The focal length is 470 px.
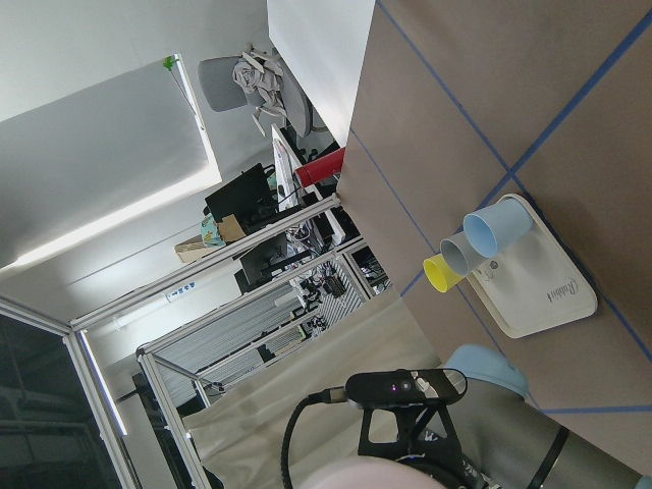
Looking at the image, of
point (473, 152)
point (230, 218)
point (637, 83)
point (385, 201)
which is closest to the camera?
point (637, 83)

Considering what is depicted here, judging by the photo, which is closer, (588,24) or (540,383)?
(588,24)

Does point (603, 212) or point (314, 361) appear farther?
point (314, 361)

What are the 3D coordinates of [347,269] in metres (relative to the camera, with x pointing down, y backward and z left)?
(0.120, -2.138, -0.094)

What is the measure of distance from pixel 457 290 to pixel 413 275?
0.722ft

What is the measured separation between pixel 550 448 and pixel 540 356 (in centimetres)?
54.4

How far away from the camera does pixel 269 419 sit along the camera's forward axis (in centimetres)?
187.7

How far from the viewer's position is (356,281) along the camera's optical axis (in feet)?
6.956

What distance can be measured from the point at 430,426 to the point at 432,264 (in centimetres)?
61.1

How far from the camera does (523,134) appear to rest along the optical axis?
0.671 meters

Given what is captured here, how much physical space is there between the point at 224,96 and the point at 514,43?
2.762m

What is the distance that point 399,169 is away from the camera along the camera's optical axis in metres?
1.075

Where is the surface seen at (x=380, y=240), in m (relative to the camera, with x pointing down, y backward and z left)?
(-0.007, -1.417, -0.160)

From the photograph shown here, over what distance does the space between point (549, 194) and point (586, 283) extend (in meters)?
0.142

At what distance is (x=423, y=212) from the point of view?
106.7 centimetres

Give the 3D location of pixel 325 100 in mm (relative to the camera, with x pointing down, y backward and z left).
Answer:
(-477, -1572, 6)

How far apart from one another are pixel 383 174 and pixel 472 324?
419 mm

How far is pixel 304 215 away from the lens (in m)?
1.549

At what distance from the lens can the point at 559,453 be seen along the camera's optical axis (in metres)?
0.402

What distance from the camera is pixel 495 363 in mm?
477

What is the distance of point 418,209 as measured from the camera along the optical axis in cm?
108.9

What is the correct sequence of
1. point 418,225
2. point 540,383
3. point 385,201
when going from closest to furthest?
point 540,383
point 418,225
point 385,201

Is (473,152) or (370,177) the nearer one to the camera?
(473,152)
